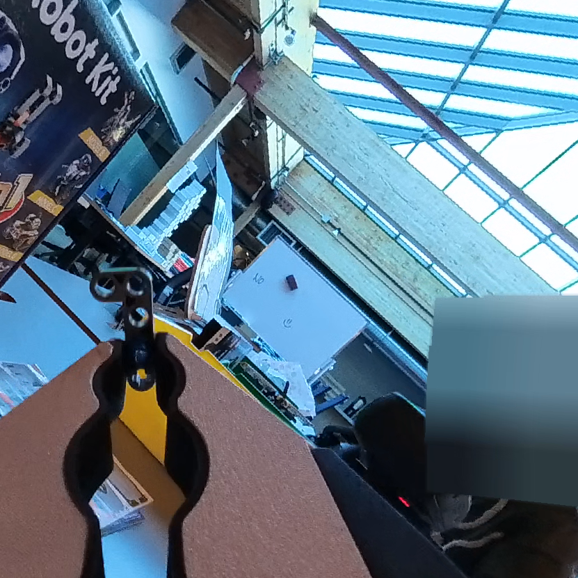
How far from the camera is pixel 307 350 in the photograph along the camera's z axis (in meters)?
4.03

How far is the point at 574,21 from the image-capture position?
621.2cm

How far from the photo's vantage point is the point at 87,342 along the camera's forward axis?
27.80 inches

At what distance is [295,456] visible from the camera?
0.09 meters

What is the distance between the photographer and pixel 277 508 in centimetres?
8.1
